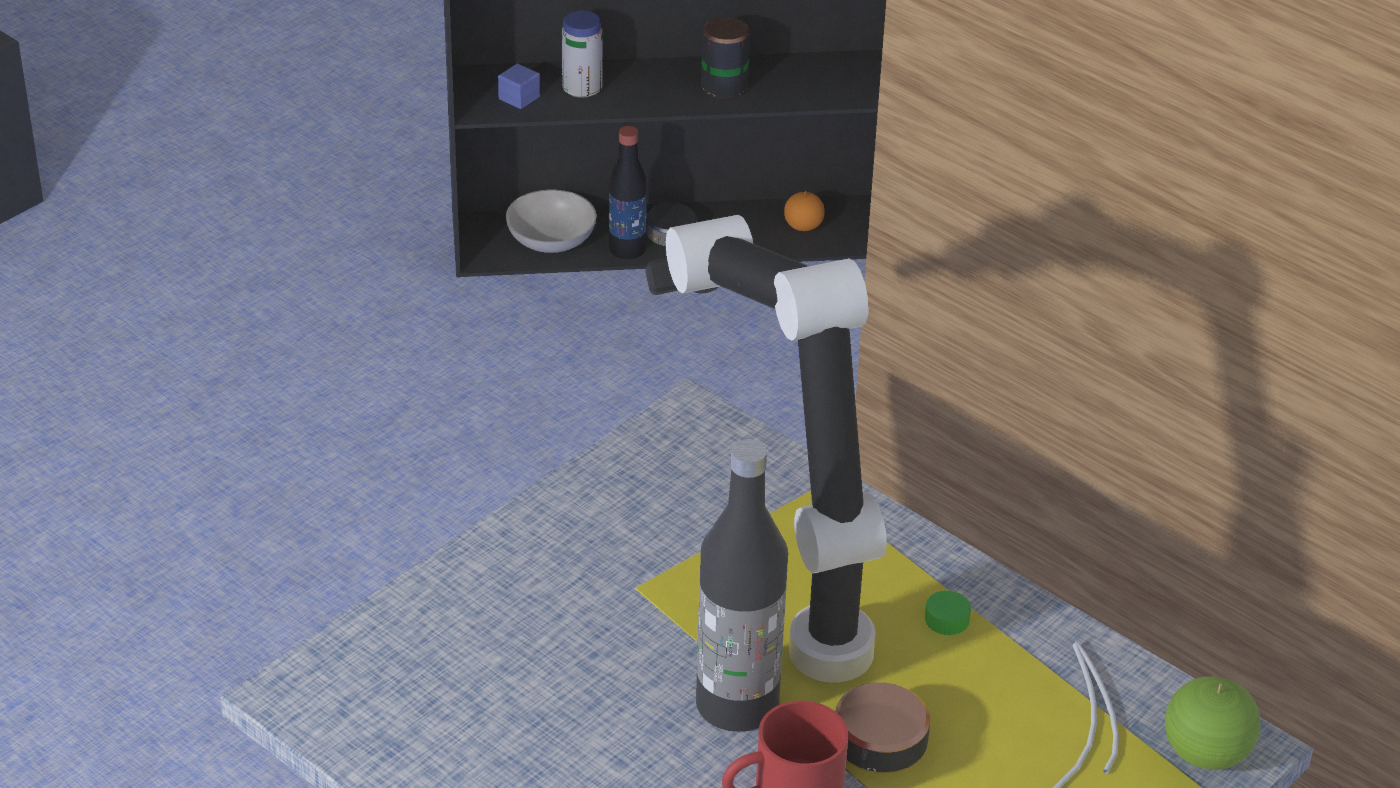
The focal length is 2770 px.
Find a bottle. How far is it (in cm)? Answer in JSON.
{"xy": [741, 602], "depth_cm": 238.9}
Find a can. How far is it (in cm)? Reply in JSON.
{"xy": [884, 726], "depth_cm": 245.3}
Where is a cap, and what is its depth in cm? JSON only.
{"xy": [947, 612], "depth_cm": 259.1}
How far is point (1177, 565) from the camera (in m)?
2.962
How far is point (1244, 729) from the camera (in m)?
2.428
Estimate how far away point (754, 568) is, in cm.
237.1
